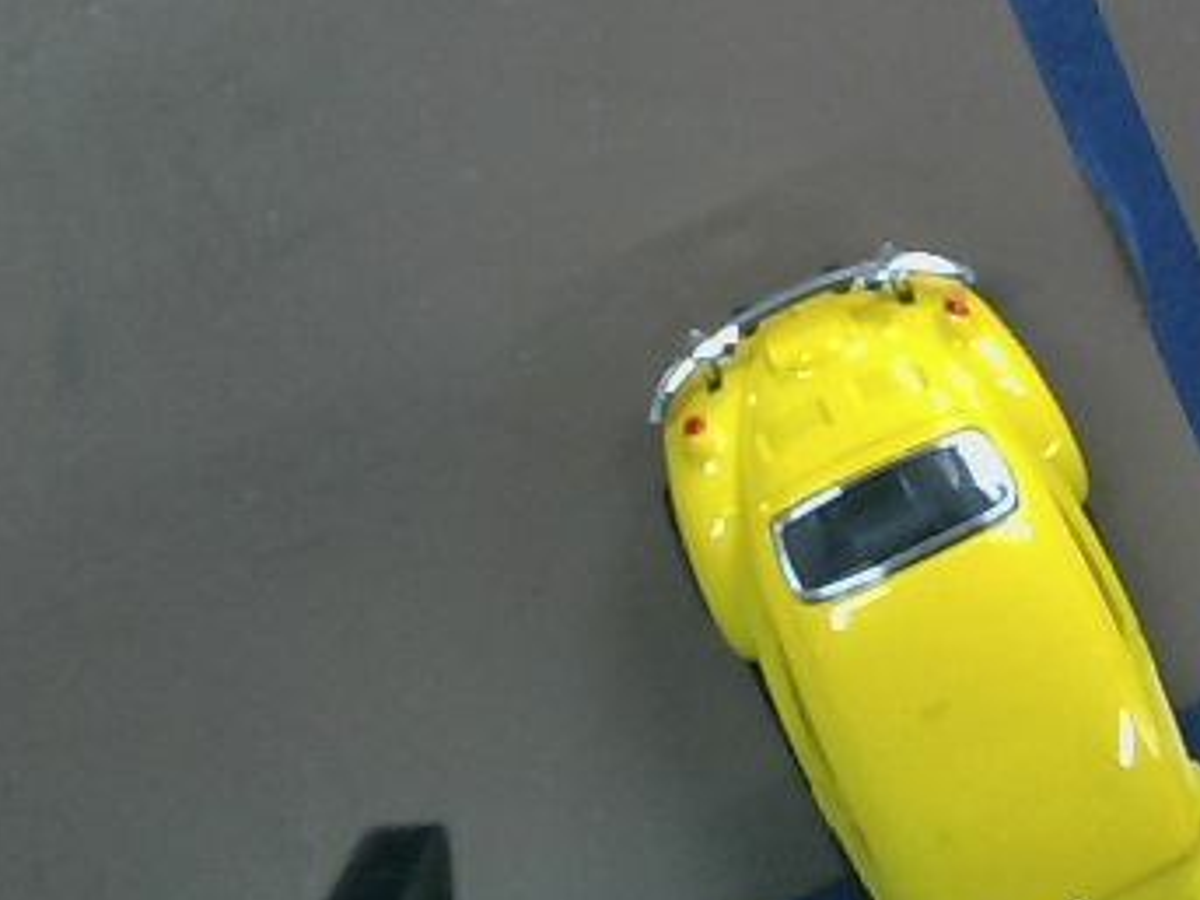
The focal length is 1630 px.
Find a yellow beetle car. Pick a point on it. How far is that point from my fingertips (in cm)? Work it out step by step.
Where the fingertips would meet: at (938, 852), depth: about 16.0 cm
Yellow beetle car: at (869, 450), depth: about 17.3 cm
Forward = object depth - fingertip depth = 17.3 - 16.0 = 1.3 cm
Right of the fingertips: about -0.6 cm
Down from the fingertips: about -3.8 cm
Distance = sqrt(forward^2 + right^2 + down^2) = sqrt(1.3^2 + (-0.6)^2 + (-3.8)^2) = 4.1 cm
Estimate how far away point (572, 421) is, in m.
0.20
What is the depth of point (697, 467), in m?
0.18
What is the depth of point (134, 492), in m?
0.19
